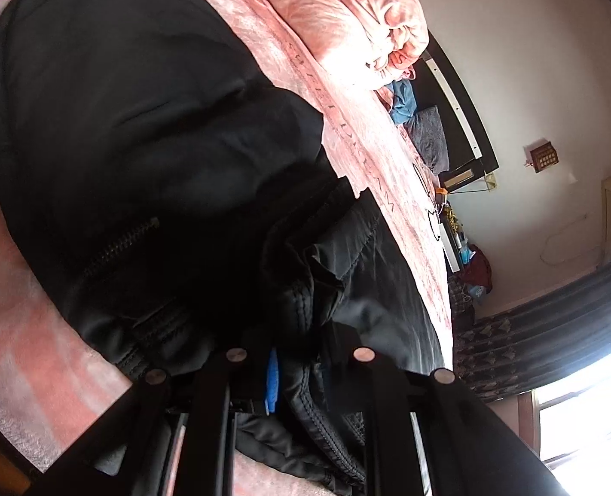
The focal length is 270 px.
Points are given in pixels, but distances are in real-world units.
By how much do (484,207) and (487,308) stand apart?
118.8 centimetres

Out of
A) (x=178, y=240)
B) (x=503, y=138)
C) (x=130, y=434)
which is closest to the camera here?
(x=130, y=434)

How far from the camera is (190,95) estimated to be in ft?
0.40

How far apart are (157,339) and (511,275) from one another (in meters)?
2.83

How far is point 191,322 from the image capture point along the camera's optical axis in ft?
0.32

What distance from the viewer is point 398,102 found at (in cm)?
122.4

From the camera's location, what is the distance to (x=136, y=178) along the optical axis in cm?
9.2

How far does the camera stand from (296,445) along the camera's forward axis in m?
0.12

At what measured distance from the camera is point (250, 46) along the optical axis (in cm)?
28.3

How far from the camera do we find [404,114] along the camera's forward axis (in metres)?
1.28

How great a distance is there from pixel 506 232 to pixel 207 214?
2.48m

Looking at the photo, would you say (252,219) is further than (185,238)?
Yes

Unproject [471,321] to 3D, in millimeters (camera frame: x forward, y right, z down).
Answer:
(2251, 1715, 769)

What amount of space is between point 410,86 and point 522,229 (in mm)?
1561

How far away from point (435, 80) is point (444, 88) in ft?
0.27

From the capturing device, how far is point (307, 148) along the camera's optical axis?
0.688ft

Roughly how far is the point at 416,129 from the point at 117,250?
1.63m

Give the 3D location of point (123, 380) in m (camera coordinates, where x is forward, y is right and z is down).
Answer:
(0.080, -0.074, 0.056)

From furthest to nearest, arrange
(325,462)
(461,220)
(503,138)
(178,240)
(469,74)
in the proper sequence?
(461,220) → (503,138) → (469,74) → (325,462) → (178,240)

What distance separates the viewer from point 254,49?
0.29 meters

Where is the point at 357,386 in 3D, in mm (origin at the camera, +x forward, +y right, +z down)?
(73, 16, 43)

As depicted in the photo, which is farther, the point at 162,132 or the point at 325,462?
the point at 325,462

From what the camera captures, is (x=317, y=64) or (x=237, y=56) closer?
(x=237, y=56)
